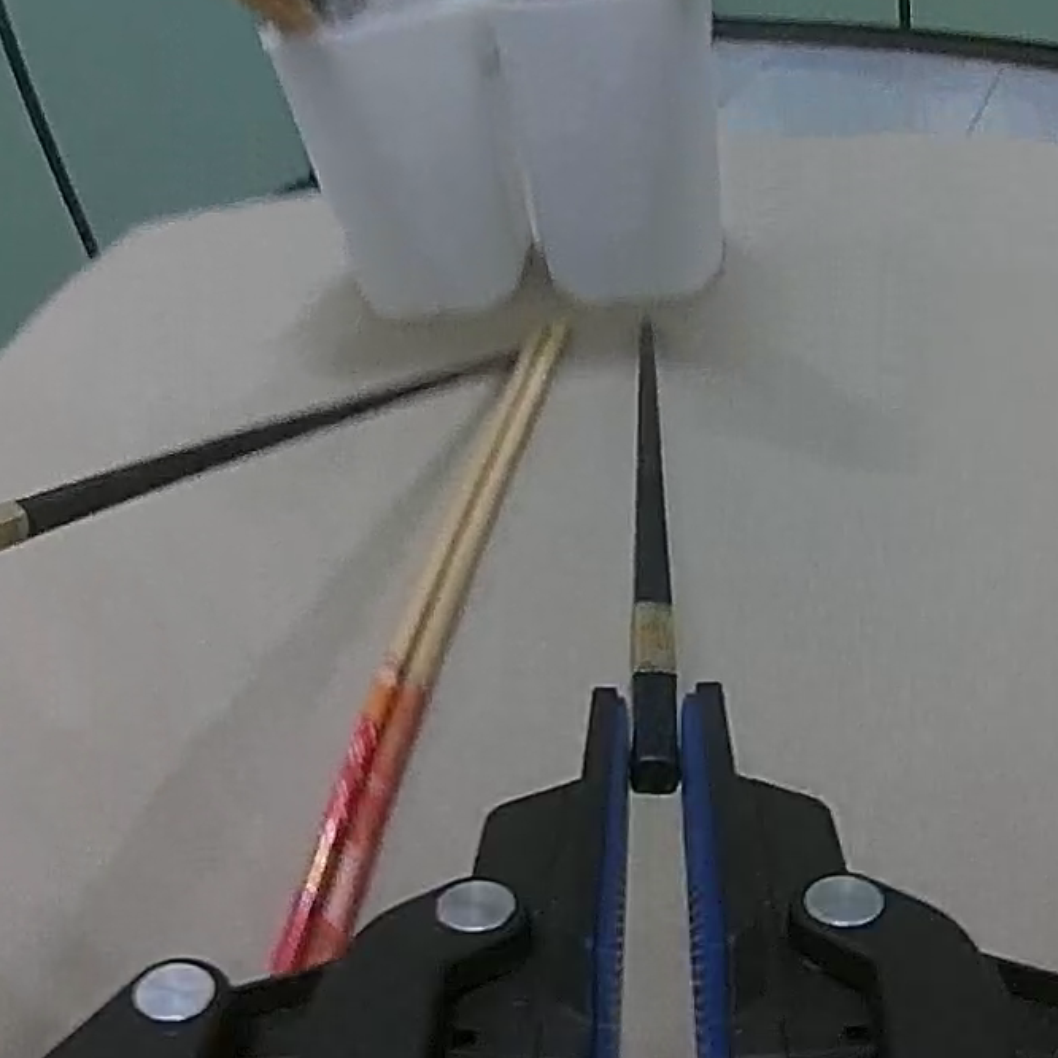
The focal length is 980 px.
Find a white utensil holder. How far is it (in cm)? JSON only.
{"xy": [602, 67], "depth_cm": 28.3}
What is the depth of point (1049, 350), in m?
0.301
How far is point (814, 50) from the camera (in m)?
2.010
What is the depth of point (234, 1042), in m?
0.063
